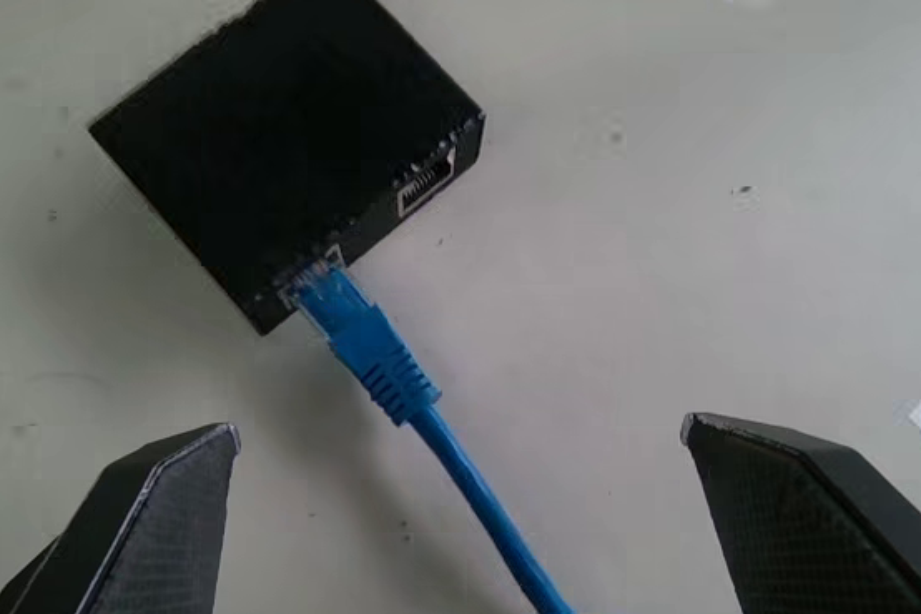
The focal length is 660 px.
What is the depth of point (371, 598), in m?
0.124
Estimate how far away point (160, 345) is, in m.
0.133
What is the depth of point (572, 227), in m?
0.141
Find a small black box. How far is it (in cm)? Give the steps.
Pixel: (308, 125)
Edge pixels: (177, 231), (411, 39)
Apparent span = √((411 − 177)² + (231 − 39)²) = 303 px
Real span ≈ 5.9 cm
Distance = focal length × real span / apparent span = 660 × 5.9 / 303 = 12.9 cm
